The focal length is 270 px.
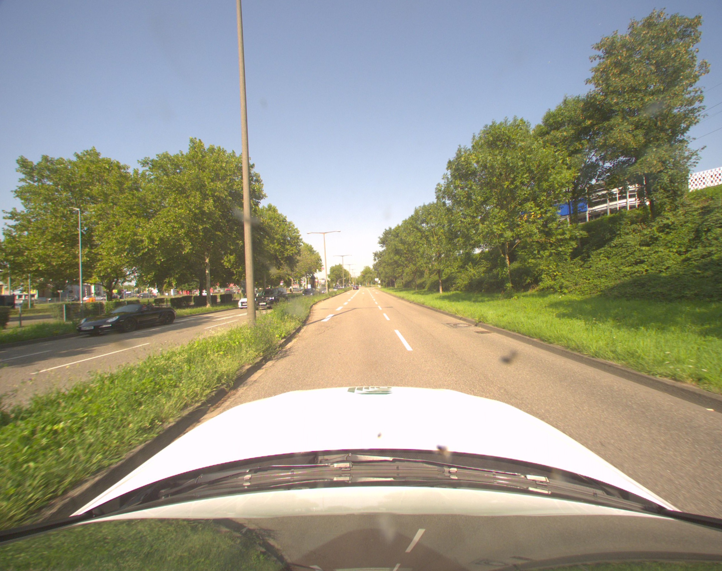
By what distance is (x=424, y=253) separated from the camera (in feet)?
93.7

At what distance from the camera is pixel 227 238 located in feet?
91.4

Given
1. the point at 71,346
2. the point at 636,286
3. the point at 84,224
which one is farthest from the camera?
the point at 84,224

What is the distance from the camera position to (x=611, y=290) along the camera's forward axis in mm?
11753

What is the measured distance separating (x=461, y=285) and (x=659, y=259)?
18.0m

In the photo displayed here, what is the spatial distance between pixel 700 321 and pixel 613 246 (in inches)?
482

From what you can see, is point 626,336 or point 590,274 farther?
point 590,274

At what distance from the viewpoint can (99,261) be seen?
78.4 feet

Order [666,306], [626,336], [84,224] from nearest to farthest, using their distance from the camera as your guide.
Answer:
[626,336], [666,306], [84,224]

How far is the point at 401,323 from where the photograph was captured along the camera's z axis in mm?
10976

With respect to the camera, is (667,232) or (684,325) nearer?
(684,325)

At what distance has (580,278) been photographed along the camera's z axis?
1448 centimetres

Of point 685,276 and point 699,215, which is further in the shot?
point 699,215

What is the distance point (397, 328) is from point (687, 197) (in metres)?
20.5

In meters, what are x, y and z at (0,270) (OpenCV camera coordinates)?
(-28.05, -1.04, 20.72)

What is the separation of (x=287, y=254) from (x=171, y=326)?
1115 inches

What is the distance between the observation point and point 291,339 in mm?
7958

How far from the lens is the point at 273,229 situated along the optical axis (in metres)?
28.9

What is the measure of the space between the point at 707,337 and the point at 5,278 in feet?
128

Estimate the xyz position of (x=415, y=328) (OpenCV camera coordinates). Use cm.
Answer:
(178, 156, 966)

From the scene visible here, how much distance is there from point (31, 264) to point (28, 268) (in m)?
1.75

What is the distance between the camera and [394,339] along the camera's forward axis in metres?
7.67

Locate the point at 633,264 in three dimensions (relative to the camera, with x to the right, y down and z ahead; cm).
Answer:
(1367, -99, 1379)
